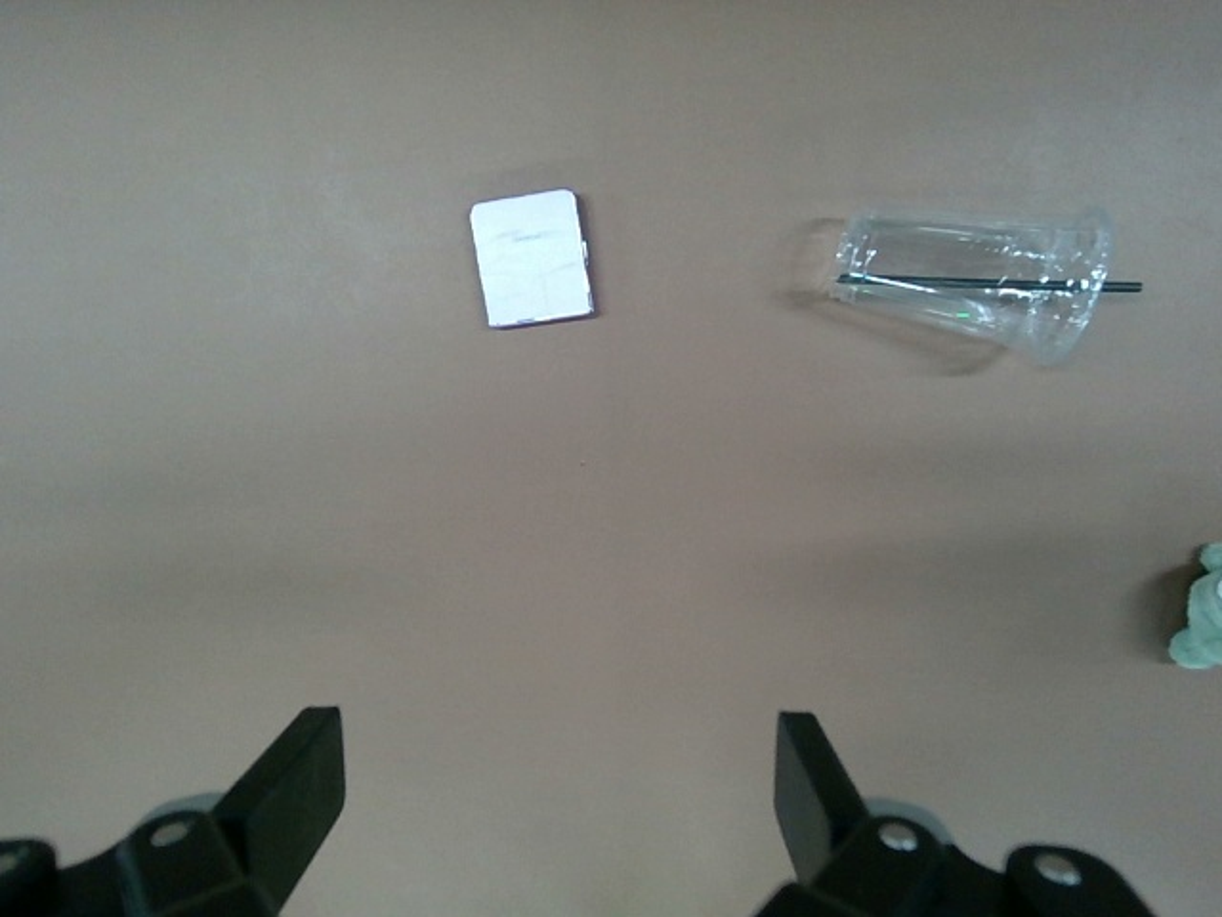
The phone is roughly 0.08 m across.
